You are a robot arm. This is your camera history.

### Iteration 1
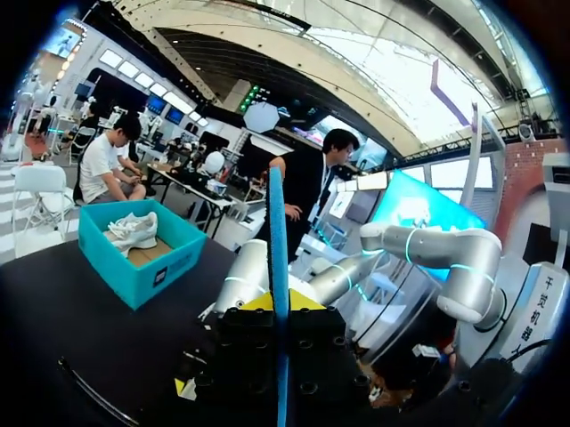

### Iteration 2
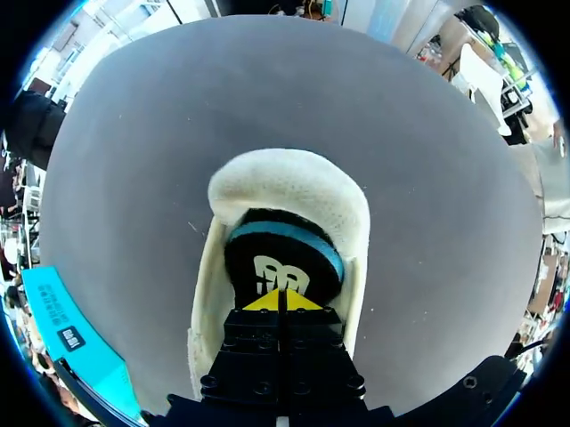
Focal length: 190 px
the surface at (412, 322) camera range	0.15 m
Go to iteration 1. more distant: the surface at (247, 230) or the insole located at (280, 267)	the surface at (247, 230)
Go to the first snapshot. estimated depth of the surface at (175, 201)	2.84 m
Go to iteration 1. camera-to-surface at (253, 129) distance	4.68 m
